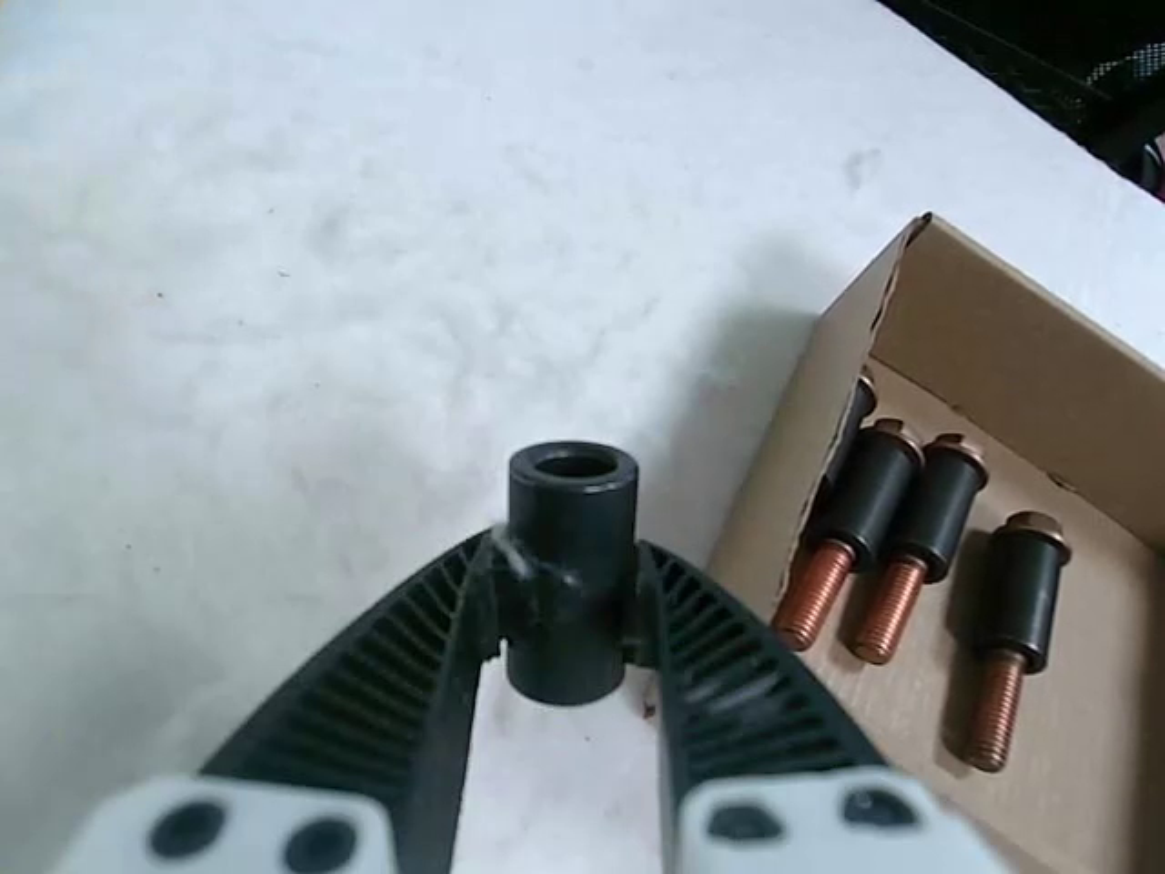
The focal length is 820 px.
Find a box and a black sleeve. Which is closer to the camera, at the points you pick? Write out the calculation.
Box: pixel (1020, 355), depth ~ 23.0 cm
Black sleeve: pixel (570, 528), depth ~ 12.2 cm
Compare the depths: 12.2 < 23.0
Closer: black sleeve
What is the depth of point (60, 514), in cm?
15.8
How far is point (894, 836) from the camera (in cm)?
7.4
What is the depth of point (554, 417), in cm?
20.6
